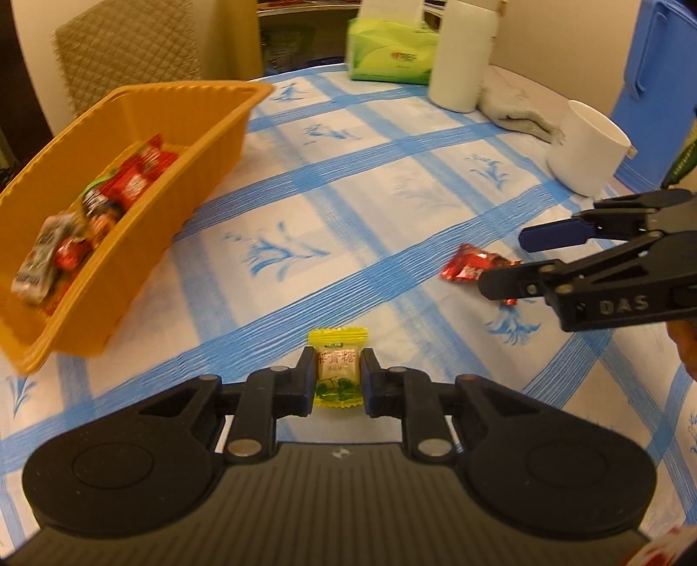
### What distance separates the spot at pixel x=352, y=269 from the camera? A rough figure will do. Tell me briefly.
Around 21 cm.

### Could you figure out which of the spot at pixel x=372, y=70 and the spot at pixel x=560, y=106 is farther away? Tell me briefly.
My answer is the spot at pixel x=560, y=106.

### Give me the range from the camera to the spot at pixel x=529, y=348. A rough figure will do. Tell me briefly.
The depth is 18 cm.

### i need the depth for the spot at pixel x=247, y=239
A rough figure will do. Tell me briefly.
Approximately 22 cm.

### Compute the depth of the spot at pixel x=99, y=234 in camera coordinates. A rough figure will do. Tell me briefly.
Its depth is about 19 cm.

### What is the depth value of the spot at pixel x=368, y=18? A rough figure will do. Tell me briefly.
About 35 cm from the camera.

